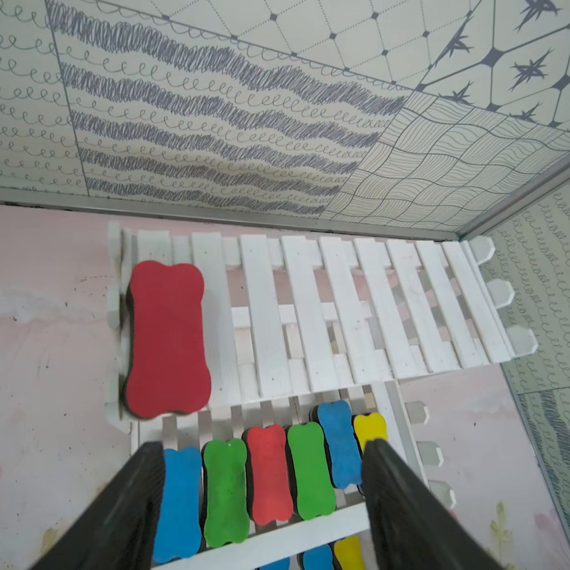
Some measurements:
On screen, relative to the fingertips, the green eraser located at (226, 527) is lower.
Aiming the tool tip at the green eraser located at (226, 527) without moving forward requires 2.9 centimeters to the left and 19.3 centimeters down.
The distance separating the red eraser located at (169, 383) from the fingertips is 6.6 centimeters.
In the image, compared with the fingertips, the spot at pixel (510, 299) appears higher.
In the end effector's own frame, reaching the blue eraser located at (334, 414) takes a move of 7.1 centimeters to the right, 17.1 centimeters down and 16.6 centimeters forward.
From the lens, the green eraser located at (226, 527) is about 25.4 centimeters away.
